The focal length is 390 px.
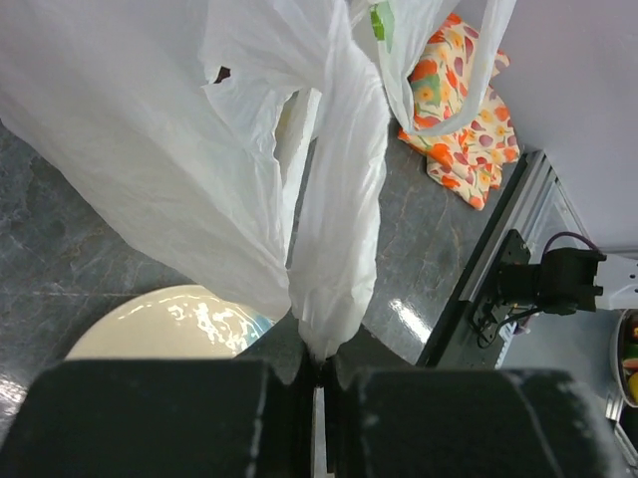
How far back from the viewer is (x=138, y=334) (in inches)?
12.59

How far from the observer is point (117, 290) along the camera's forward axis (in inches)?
12.64

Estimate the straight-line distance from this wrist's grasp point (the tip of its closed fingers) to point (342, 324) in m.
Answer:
0.058

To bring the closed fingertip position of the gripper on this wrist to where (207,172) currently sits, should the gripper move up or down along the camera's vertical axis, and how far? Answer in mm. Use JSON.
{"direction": "up", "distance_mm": 48}

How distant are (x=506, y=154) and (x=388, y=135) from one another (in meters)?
0.242

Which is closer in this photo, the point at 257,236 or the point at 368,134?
the point at 368,134

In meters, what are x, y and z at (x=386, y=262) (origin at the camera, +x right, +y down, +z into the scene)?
(0.078, 0.028, 0.499)

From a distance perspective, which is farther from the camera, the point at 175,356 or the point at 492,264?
the point at 492,264

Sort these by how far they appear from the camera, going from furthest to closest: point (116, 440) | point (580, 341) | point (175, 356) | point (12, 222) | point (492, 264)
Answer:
point (580, 341), point (492, 264), point (175, 356), point (12, 222), point (116, 440)

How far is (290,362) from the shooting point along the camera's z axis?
2.95 inches

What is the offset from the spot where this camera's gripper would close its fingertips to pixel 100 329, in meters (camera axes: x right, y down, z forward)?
(-0.173, 0.051, 0.152)

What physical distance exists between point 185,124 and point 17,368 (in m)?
0.244

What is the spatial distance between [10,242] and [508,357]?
26.33 inches

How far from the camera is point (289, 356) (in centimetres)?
8.0

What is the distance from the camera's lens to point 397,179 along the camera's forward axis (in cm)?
52.2

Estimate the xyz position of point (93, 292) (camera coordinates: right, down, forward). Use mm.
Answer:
(-186, 42, 311)

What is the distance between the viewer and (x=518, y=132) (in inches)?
29.89

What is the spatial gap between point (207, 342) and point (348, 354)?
302 mm

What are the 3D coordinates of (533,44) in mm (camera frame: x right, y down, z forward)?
(341, -320, 631)

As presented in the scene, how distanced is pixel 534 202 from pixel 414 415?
0.799m

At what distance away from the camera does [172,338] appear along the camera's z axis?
0.336m

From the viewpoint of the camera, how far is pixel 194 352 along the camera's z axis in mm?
346

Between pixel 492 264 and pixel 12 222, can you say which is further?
pixel 492 264

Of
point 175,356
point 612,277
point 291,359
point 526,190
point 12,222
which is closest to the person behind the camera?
point 291,359

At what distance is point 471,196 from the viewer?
59.0 cm

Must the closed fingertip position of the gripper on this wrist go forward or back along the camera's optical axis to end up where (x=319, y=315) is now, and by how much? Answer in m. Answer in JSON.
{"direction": "back", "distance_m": 0.055}

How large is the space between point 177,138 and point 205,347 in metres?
0.233
